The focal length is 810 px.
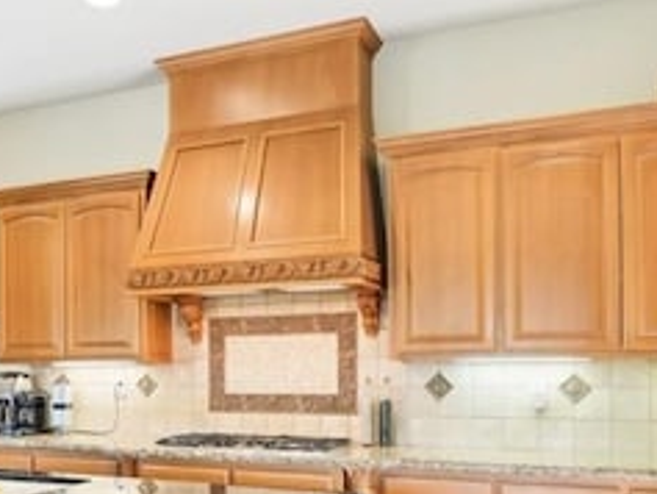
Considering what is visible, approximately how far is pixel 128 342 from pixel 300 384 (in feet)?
3.30

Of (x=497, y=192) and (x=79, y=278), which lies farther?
(x=79, y=278)

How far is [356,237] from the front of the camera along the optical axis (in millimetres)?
3962

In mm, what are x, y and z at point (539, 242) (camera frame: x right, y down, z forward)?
(893, 8, 3859)

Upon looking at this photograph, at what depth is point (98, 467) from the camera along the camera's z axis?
4039mm

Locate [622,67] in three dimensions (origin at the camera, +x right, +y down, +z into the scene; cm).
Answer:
(130, -78, 423)

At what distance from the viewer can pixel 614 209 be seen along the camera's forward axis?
378 cm

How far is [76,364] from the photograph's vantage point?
16.2 ft

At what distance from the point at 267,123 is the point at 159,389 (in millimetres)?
1665

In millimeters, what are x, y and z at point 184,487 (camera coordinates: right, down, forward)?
(-419, 697, 2265)

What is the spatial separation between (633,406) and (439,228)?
1180mm

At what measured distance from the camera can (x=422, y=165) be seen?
4.07 metres

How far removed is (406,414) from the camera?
419 centimetres

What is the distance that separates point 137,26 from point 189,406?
6.84 ft

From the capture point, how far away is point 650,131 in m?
3.79

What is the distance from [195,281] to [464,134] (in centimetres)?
145

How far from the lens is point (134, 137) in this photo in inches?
197

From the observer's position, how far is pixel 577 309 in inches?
149

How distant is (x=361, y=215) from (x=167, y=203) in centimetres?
108
